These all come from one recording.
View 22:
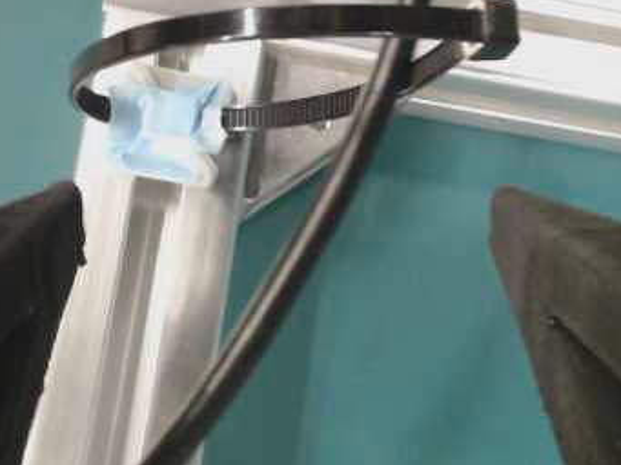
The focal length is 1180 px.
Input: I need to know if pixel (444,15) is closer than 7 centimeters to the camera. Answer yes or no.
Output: no
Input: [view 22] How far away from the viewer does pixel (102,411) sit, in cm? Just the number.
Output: 19.5
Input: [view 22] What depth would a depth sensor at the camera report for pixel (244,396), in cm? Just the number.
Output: 22.7
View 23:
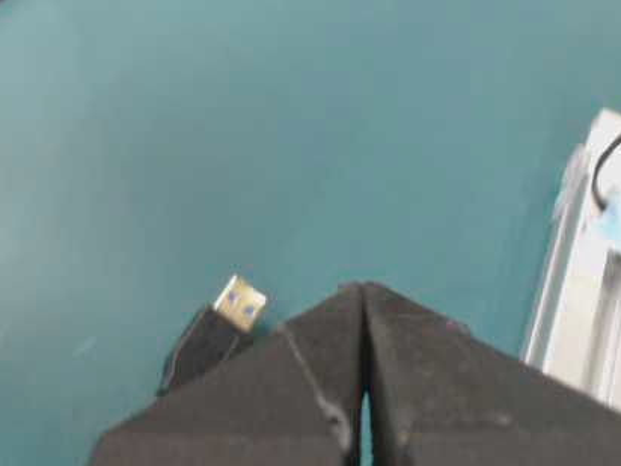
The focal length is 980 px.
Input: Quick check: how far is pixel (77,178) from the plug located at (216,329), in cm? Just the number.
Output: 7.1
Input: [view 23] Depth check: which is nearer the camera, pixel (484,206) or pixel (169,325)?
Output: pixel (169,325)
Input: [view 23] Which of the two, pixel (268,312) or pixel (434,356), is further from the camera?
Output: pixel (268,312)
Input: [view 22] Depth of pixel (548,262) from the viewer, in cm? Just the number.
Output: 13.1
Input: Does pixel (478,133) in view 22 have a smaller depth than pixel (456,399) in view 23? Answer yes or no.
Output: no
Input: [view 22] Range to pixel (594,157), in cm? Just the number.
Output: 24.9
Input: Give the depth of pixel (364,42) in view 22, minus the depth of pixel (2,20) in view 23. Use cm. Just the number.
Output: -11.7
